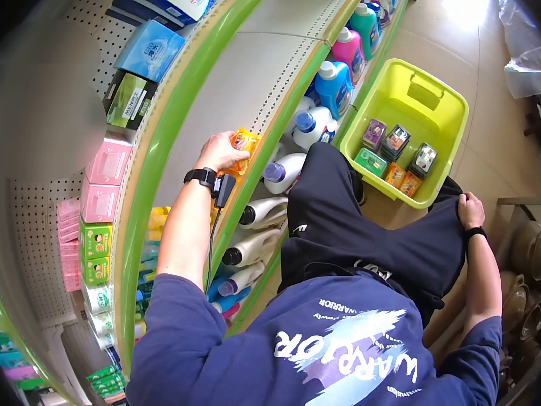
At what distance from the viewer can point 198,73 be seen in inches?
8.87

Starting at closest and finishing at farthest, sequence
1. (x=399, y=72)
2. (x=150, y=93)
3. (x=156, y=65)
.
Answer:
(x=156, y=65)
(x=150, y=93)
(x=399, y=72)

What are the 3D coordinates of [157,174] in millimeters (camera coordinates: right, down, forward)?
(-156, -41, 255)

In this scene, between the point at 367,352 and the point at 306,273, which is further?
the point at 306,273

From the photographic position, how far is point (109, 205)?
10.68 inches

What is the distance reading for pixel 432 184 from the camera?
0.593 m

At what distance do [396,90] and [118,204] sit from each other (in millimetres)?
1048

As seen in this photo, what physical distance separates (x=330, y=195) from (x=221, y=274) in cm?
70.7

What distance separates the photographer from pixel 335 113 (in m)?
0.706

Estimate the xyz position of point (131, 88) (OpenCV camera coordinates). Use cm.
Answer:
(-19.5, -16.1, 20.8)

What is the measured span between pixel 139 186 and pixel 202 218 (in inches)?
5.18

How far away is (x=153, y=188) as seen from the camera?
26.0cm

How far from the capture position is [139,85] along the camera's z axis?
0.707 feet

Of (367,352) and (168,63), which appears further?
(168,63)

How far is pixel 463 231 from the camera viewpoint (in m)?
0.326

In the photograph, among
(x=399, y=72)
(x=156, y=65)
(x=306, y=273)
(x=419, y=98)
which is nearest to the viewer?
(x=156, y=65)

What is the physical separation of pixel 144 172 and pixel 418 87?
3.103 ft

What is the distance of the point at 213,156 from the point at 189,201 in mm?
107

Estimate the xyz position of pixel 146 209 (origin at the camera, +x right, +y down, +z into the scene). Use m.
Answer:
(-0.183, 0.008, 0.268)

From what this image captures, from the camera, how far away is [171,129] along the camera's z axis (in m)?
0.238

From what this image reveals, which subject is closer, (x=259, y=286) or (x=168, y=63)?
(x=168, y=63)

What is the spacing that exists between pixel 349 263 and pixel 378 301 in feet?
0.391

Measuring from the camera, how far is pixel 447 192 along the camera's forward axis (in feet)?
1.745
